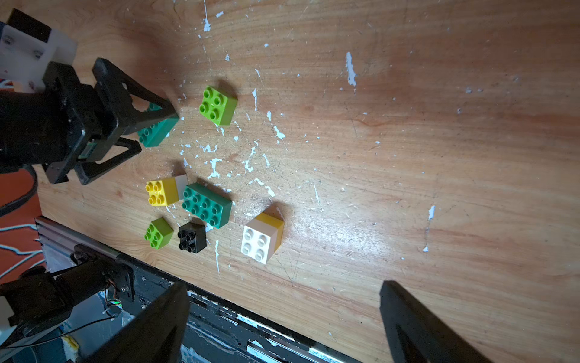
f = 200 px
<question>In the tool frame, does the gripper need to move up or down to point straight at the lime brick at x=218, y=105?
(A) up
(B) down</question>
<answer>A</answer>
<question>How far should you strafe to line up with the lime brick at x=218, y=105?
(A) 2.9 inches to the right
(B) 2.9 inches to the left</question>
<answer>B</answer>
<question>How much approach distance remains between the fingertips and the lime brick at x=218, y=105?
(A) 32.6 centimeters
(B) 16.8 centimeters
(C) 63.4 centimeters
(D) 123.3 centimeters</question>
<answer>B</answer>
